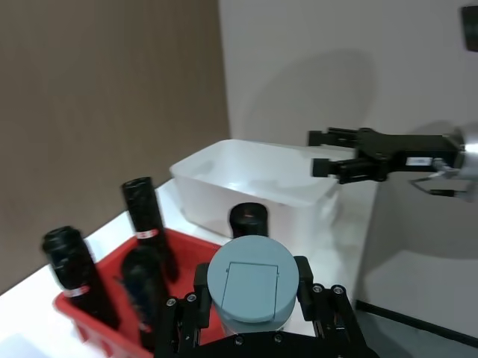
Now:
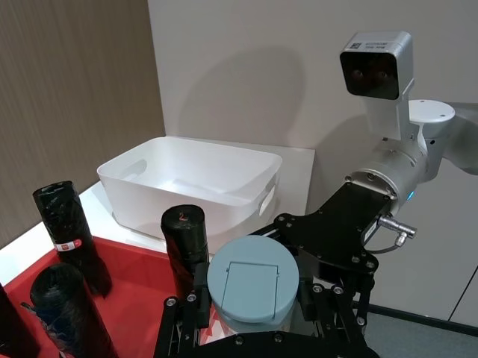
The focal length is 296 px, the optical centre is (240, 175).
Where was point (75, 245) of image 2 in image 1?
[151, 234]
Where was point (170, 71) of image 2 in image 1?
[238, 76]
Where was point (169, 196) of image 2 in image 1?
[235, 195]
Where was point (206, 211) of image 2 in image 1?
[270, 210]
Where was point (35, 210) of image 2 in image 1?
[122, 200]
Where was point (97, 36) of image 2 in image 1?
[175, 47]
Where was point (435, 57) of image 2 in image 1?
out of view
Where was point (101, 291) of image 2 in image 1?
[171, 277]
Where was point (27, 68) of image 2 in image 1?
[118, 78]
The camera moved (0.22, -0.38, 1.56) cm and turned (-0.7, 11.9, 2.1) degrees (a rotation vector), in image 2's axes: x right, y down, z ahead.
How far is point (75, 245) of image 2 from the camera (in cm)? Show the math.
Match in image 1: (151, 234)
Lens distortion: small
With the camera's turn undone = (151, 234) rotated by (0.7, -11.9, -2.1) degrees = (81, 240)
Disparity in x = 81 − 75 = 6 px, too small to triangulate
Depth ≈ 37.8 cm
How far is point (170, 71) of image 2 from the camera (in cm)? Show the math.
Match in image 1: (238, 76)
Lens distortion: small
With the camera's turn undone = (238, 76) rotated by (0.7, -11.9, -2.1) degrees = (172, 71)
Disparity in x = 172 − 170 = 2 px, too small to triangulate
Depth ≈ 88.7 cm
